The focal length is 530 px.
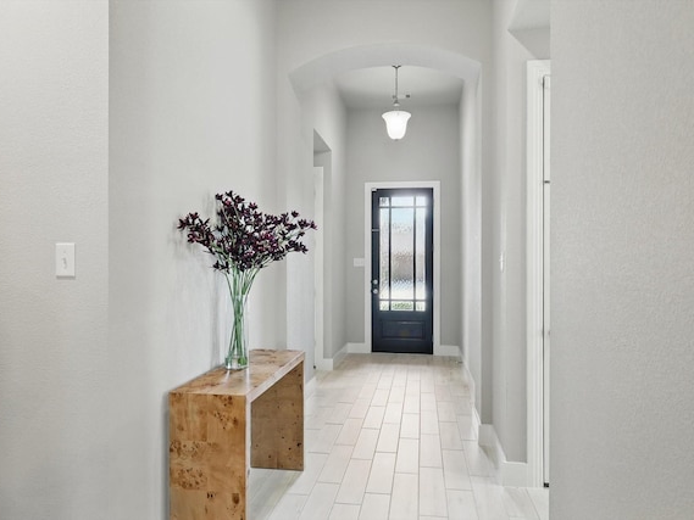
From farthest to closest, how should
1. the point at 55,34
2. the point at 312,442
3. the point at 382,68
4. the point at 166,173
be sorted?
the point at 382,68, the point at 312,442, the point at 166,173, the point at 55,34

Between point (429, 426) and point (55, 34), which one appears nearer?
point (55, 34)

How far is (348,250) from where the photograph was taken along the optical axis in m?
6.82

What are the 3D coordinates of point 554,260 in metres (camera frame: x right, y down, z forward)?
(0.70, 0.00, 1.79)

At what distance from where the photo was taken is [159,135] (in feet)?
6.80

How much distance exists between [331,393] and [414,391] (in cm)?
77

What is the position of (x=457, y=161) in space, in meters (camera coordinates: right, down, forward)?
(1.38, -1.22, 6.53)

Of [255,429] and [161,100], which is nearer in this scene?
[161,100]

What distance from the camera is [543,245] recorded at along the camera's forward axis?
276cm

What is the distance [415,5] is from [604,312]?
289cm

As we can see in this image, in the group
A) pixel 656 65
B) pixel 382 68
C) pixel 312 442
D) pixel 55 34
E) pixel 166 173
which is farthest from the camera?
pixel 382 68

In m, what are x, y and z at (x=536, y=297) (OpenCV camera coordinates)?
(1.00, 0.20, 2.77)

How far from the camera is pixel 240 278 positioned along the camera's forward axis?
2525mm

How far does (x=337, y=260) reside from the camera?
20.7 ft

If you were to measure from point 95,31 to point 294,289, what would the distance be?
8.03 feet

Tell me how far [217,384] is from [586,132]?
169 cm

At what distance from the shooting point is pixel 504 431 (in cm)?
288

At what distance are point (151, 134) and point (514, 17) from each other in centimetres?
188

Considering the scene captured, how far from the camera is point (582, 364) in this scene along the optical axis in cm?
147

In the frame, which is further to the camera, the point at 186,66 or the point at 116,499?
the point at 186,66

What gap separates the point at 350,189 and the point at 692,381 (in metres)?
6.04

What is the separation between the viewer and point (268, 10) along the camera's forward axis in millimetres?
3519

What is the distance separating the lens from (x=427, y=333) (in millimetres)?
6685
